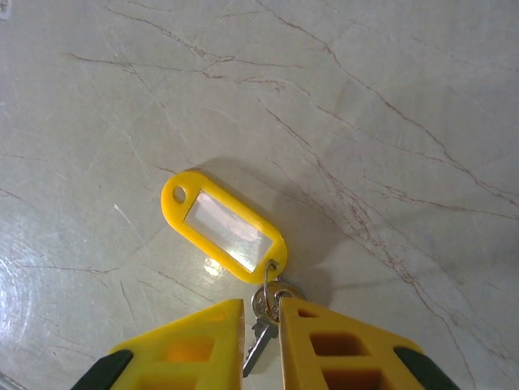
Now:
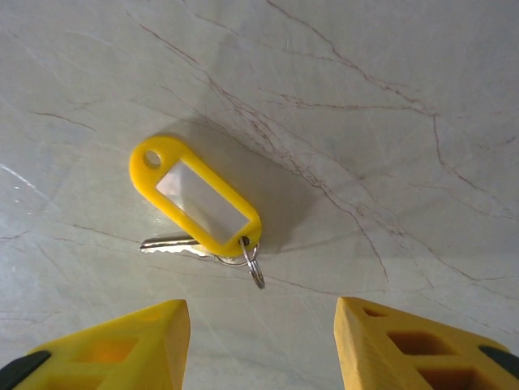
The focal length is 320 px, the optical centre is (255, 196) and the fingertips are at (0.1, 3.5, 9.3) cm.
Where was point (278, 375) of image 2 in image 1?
out of view
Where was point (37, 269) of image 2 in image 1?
[113, 307]
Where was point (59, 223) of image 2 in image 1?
[146, 268]
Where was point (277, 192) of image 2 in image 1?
[365, 280]
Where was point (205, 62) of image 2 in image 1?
[317, 146]
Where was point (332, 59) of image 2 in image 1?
[442, 160]
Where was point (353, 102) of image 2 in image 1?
[460, 204]
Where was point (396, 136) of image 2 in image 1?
[506, 245]
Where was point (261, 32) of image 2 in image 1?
[375, 128]
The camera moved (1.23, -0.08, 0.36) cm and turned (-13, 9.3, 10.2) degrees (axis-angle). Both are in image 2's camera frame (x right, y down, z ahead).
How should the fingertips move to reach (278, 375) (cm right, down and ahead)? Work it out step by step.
Match in image 1: out of view, so can't triangulate
Depth by eye ≈ 13.8 cm
Right of the camera = (x - centre x) · depth / focal length = (278 - 255) · 13.8 / 320 = 1.0 cm
Down from the camera = (y - centre y) · depth / focal length = (375 - 196) · 13.8 / 320 = 7.7 cm
Offset = (right, down, depth) - fingertips = (1.0, 7.7, 13.8) - (0.1, 3.5, 9.3) = (0.9, 4.2, 4.5) cm
Between the fingers? no
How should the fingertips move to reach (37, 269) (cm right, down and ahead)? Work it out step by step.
Match in image 1: (113, 307)
Lens distortion: small
Without the rotation = (113, 307) rotated by (13, -9.3, -10.2) degrees = (74, 264)
Disparity in x = 74 - 37 = 37 px
Pixels from centre = 74 - 255 = -181 px
Depth = (focal length · move right - pixels from centre · move ahead) / disparity = (320 · 1.23 - (-181) · 0.36) / 37 = (393.6 - (-65.16)) / 37 = 458.76 / 37 = 12.4 cm
Right of the camera ≈ -8.6 cm
Down from the camera ≈ 2.9 cm
Offset = (right, down, depth) - fingertips = (-8.6, 2.9, 12.4) - (0.1, 3.5, 9.3) = (-8.7, -0.6, 3.1) cm
Between the fingers? no
